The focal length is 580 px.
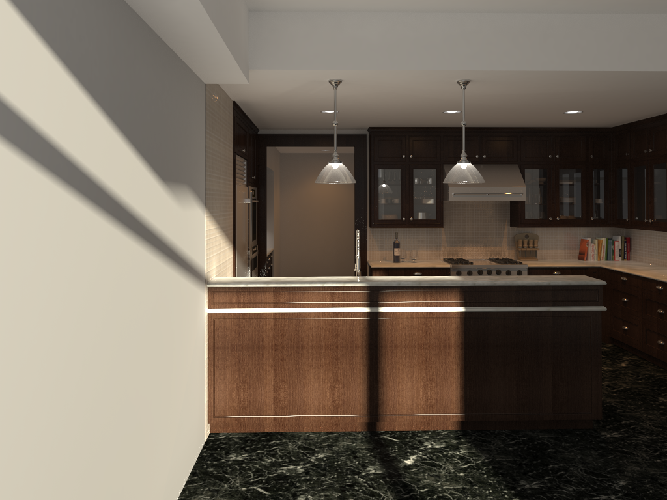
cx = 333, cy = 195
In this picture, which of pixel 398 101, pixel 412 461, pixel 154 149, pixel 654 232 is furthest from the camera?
pixel 654 232

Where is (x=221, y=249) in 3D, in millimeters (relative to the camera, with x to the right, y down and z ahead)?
(-905, 430, 4631)

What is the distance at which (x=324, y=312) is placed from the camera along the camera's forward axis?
4091 millimetres

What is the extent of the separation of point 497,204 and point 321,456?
459 centimetres

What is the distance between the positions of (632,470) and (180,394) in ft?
9.16

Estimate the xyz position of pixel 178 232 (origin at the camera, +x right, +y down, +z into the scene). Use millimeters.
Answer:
(-874, 206, 3249)

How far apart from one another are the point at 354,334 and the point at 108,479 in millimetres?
2185

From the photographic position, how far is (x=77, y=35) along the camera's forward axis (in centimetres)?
190

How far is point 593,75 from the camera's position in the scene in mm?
4219

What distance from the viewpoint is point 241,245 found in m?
5.85

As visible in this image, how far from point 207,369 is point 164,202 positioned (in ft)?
5.35

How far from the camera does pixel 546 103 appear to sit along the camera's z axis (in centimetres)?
542

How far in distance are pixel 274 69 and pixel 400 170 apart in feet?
11.2

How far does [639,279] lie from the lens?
606cm

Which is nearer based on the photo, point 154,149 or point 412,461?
point 154,149

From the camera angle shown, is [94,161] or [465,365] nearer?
[94,161]

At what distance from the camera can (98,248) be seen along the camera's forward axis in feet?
6.78

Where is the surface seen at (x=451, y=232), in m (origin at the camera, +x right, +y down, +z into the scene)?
(1.52, 0.47, 7.44)

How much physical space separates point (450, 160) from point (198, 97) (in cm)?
410

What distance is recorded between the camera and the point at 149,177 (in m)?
2.69

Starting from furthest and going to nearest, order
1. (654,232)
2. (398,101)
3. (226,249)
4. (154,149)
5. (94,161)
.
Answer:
(654,232) > (398,101) > (226,249) > (154,149) > (94,161)

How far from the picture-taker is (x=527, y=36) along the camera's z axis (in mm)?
4070
